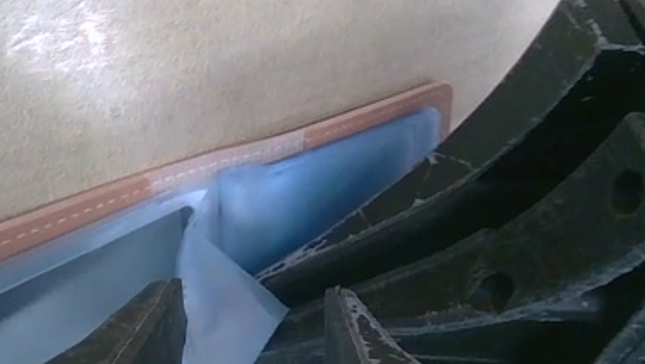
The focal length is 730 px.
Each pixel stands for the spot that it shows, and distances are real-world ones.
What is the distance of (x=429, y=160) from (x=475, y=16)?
0.238 ft

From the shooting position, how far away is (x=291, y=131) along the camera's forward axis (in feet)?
0.62

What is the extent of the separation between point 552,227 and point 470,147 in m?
0.03

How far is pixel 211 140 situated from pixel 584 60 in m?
0.08

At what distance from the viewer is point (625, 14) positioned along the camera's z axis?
150 millimetres

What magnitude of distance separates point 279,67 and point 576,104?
0.227 ft

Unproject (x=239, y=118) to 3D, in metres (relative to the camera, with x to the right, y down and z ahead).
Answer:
(-0.020, -0.015, 0.176)

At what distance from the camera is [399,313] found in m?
0.15

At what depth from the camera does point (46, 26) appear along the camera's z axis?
0.14 m

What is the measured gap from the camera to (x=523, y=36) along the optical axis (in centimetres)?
24.3

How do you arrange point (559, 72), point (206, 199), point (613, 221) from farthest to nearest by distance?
point (206, 199)
point (559, 72)
point (613, 221)

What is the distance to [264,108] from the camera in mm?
180

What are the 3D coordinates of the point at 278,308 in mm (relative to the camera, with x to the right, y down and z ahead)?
(-11, 30, 176)

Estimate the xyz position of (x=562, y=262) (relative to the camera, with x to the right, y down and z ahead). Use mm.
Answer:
(43, 15, 133)

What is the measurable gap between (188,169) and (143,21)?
0.122 feet

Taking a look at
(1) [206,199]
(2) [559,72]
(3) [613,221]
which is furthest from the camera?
(1) [206,199]

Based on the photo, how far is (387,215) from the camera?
0.17 meters

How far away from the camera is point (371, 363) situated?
0.330 ft

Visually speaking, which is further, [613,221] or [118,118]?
[118,118]

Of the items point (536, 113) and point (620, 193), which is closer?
point (620, 193)

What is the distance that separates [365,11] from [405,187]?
0.167 feet

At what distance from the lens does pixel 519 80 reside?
158 mm

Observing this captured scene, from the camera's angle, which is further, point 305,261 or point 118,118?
point 305,261
